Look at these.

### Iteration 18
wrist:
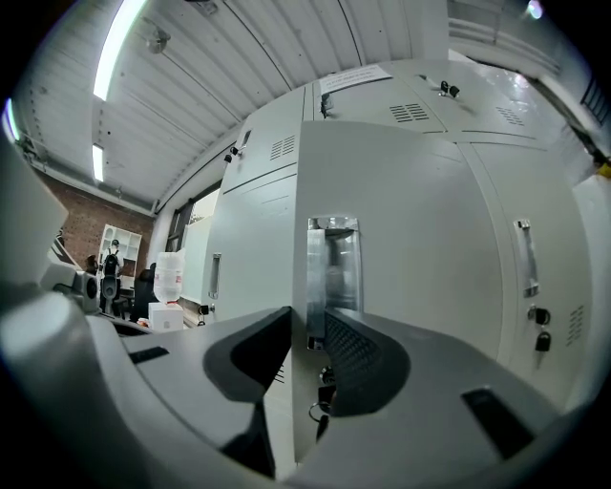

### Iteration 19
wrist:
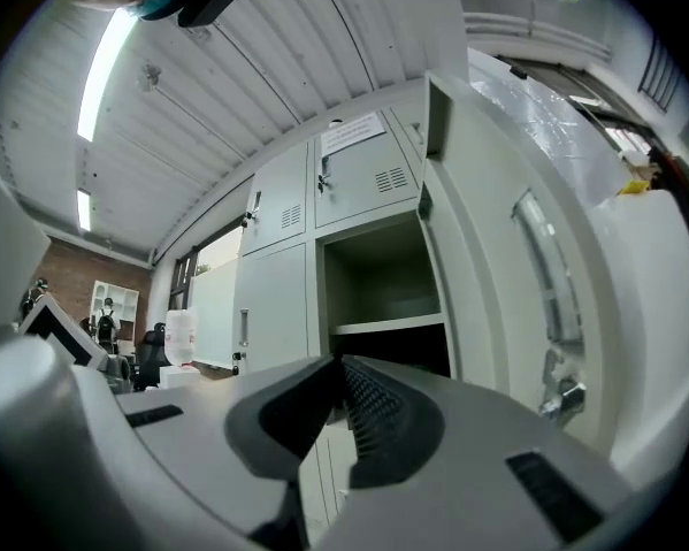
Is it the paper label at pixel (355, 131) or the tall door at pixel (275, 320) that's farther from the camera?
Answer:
paper label
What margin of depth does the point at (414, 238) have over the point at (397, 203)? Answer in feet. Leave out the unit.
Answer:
0.4
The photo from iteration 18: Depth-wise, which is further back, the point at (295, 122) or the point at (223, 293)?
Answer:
point at (295, 122)
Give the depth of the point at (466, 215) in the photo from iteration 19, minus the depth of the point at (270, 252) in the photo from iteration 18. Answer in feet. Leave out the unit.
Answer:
-0.3
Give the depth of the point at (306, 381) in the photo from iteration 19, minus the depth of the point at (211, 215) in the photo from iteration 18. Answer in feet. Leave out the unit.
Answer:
-6.7
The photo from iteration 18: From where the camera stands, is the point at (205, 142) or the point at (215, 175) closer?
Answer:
point at (205, 142)
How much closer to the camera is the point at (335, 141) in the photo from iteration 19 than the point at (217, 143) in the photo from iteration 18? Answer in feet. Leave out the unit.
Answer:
3.6
